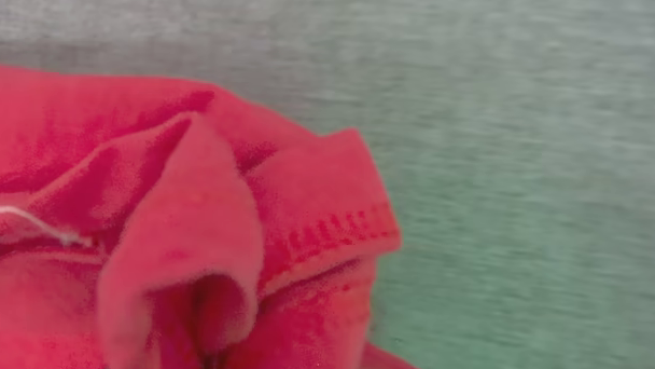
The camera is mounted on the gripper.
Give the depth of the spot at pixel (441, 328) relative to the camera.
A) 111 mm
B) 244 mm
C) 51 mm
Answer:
A
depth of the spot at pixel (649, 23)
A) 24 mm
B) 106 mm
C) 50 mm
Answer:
B
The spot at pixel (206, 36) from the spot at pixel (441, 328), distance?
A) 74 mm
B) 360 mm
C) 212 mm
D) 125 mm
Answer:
A
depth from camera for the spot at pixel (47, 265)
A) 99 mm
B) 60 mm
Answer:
A
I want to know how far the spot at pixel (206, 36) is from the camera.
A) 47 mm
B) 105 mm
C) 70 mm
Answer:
B
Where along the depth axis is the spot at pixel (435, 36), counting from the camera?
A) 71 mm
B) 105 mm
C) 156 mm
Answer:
B
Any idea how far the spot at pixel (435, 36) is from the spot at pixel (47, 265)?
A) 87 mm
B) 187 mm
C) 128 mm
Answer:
A
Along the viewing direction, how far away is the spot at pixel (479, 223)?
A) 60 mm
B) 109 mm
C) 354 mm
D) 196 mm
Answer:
B
